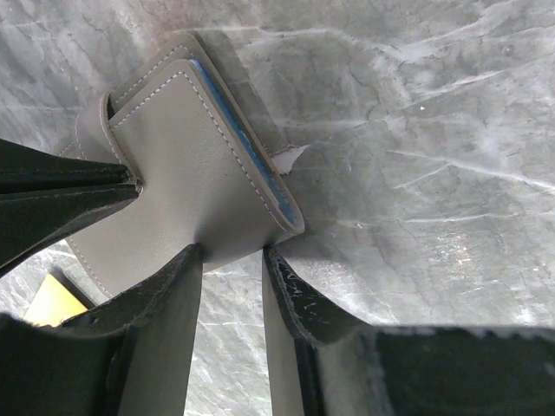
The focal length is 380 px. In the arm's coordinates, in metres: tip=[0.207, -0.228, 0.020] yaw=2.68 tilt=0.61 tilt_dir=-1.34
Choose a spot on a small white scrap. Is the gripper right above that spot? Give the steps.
Small white scrap: pixel (284, 158)
Spot straight below the gripper: (231, 254)
Gap right in the picture ≈ 0.017 m
Gap up in the picture ≈ 0.038 m
Picture right, in the arm's axes = (cos(yaw), sin(yaw)) = (cos(2.68), sin(2.68)) = (-0.895, 0.445)
Picture up, in the arm's axes = (-sin(yaw), cos(yaw)) = (-0.445, -0.895)
Move = gap right * picture right + gap up * picture up = 0.017 * (-0.895, 0.445) + 0.038 * (-0.445, -0.895) = (-0.032, -0.026) m
Target = tip + move = (0.207, -0.228) + (-0.032, -0.026) = (0.175, -0.254) m
Length of the move = sqrt((-0.032)^2 + (-0.026)^2) = 0.041 m
Lined up (within 0.02 m)? 0.041 >= 0.02, so no
